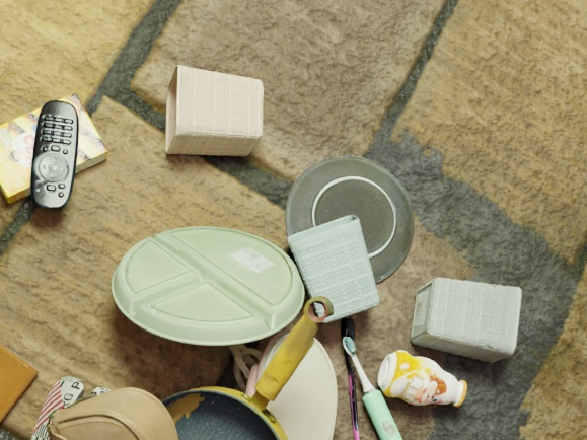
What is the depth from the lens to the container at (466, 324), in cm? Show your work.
Edge pixels: (413, 313), (518, 327)
True span across the view ≈ 13.7 cm
Span in pixels = √((518 − 413)² + (327 − 313)²) = 106 px
Focal length ≈ 930 px
Depth = focal length × true span ÷ span in pixels = 930 × 13.7 ÷ 106 = 120.2 cm
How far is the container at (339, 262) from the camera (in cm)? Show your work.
Edge pixels: (321, 224), (352, 314)
True span across the view ≈ 11.9 cm
Span in pixels = √((352 − 321)² + (314 − 224)²) = 95 px
Depth = focal length × true span ÷ span in pixels = 930 × 11.9 ÷ 95 = 116.5 cm
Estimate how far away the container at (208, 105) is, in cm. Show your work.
Edge pixels: (166, 110), (263, 110)
True span across the view ≈ 12.3 cm
Span in pixels = 263 − 166 = 97 px
Depth = focal length × true span ÷ span in pixels = 930 × 12.3 ÷ 97 = 117.9 cm
